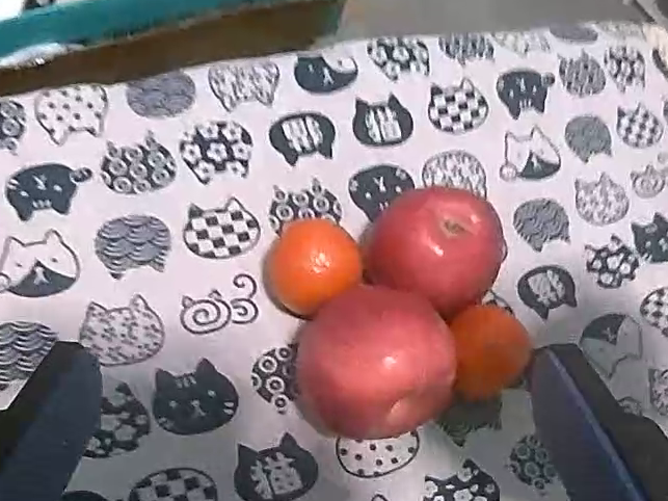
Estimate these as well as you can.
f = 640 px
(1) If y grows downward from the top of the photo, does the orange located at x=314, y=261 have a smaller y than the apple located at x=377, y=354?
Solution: yes
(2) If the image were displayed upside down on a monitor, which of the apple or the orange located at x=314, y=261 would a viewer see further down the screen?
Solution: the orange
